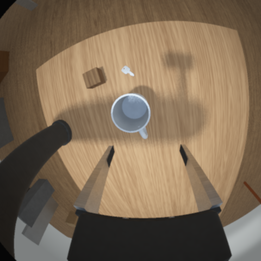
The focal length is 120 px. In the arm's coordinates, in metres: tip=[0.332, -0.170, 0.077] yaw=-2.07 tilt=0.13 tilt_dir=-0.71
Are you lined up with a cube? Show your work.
Cube: at (93, 78)
Spot straight below the gripper: (145, 122)
Error right in the image ≈ -0.125 m
Error up in the image ≈ 0.130 m
Image right, in the arm's axes = (cos(yaw), sin(yaw)) = (cos(-2.07), sin(-2.07)) = (-0.479, -0.878)
Image up, in the arm's axes = (-sin(yaw), cos(yaw)) = (0.878, -0.479)
Move = error right × image right + error up × image up = -0.125 × (-0.479, -0.878) + 0.130 × (0.878, -0.479) = (0.174, 0.047) m
Goal = tip + move = (0.332, -0.170) + (0.174, 0.047) = (0.506, -0.123) m
Distance to move = √(0.174² + 0.047²) = 0.180 m
Lined up (within 0.02 m)? 0.180 ≥ 0.02, so no
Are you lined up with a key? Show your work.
Key: at (126, 70)
Spot straight below the gripper: (145, 122)
Error right in the image ≈ -0.046 m
Error up in the image ≈ 0.148 m
Image right, in the arm's axes = (cos(yaw), sin(yaw)) = (cos(-2.07), sin(-2.07)) = (-0.479, -0.878)
Image up, in the arm's axes = (-sin(yaw), cos(yaw)) = (0.878, -0.479)
Move = error right × image right + error up × image up = -0.046 × (-0.479, -0.878) + 0.148 × (0.878, -0.479) = (0.152, -0.031) m
Goal = tip + move = (0.332, -0.170) + (0.152, -0.031) = (0.484, -0.201) m
Distance to move = √(0.152² + (-0.031)²) = 0.155 m
Lined up (within 0.02 m)? 0.155 ≥ 0.02, so no
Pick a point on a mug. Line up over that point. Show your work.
Mug: at (131, 113)
Spot straight below the gripper: (145, 122)
Error right in the image ≈ -0.036 m
Error up in the image ≈ 0.028 m
Image right, in the arm's axes = (cos(yaw), sin(yaw)) = (cos(-2.07), sin(-2.07)) = (-0.479, -0.878)
Image up, in the arm's axes = (-sin(yaw), cos(yaw)) = (0.878, -0.479)
Move = error right × image right + error up × image up = -0.036 × (-0.479, -0.878) + 0.028 × (0.878, -0.479) = (0.042, 0.018) m
Goal = tip + move = (0.332, -0.170) + (0.042, 0.018) = (0.374, -0.152) m
Distance to move = √(0.042² + 0.018²) = 0.046 m
Lined up already (within 0.02 m)? 0.046 ≥ 0.02, so no
